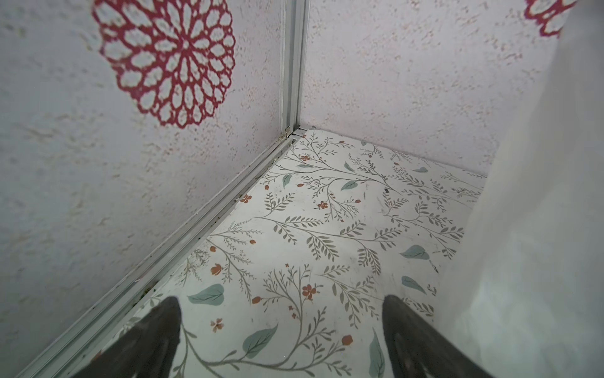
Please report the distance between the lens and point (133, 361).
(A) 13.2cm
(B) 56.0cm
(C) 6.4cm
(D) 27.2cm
C
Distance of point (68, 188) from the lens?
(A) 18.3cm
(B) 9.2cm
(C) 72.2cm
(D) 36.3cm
A
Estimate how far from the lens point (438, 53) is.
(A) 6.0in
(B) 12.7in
B
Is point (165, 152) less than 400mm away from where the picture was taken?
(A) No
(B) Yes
B
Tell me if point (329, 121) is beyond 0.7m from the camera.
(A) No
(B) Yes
A
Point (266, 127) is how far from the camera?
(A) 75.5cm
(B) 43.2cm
B
